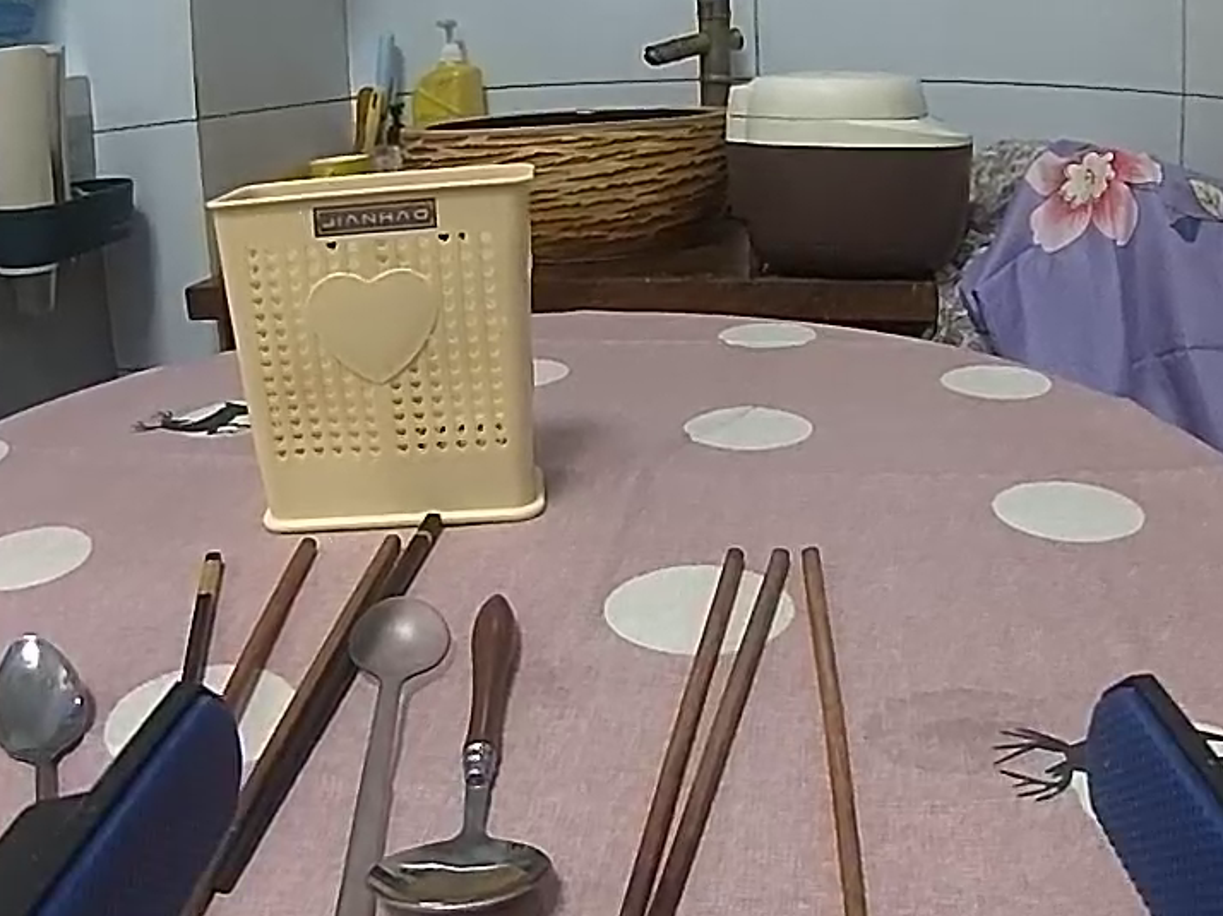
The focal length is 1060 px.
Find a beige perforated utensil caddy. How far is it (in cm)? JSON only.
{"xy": [377, 291], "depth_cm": 44.3}
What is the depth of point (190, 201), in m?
1.132
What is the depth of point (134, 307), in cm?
118.6
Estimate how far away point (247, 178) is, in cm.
122.2
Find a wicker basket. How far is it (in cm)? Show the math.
Pixel: (624, 182)
Edges: (563, 113), (568, 258)
Size in pixels = √((568 - 563)² + (258 - 113)²) = 145 px
Physical size ≈ 14.9 cm
Depth = focal length × physical size / size in pixels = 1060 × 14.9 / 145 = 108.9 cm
